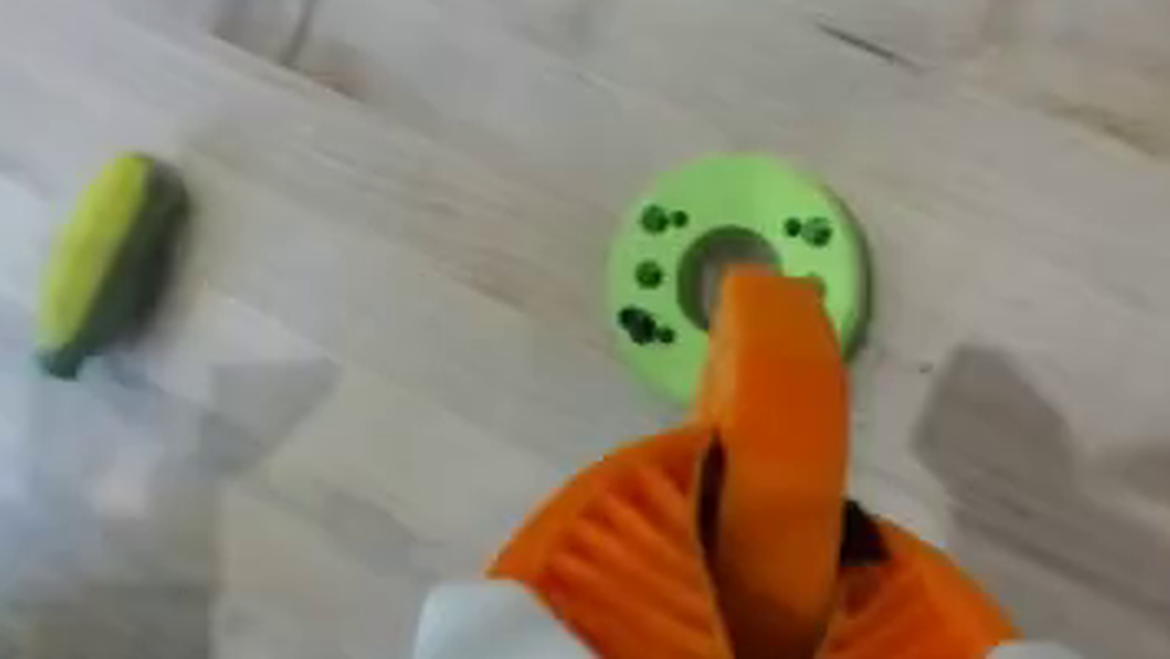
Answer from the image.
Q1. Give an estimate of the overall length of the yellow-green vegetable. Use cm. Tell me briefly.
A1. About 9.1 cm, I think.

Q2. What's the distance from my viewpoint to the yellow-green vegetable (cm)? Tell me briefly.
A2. 46.3 cm.

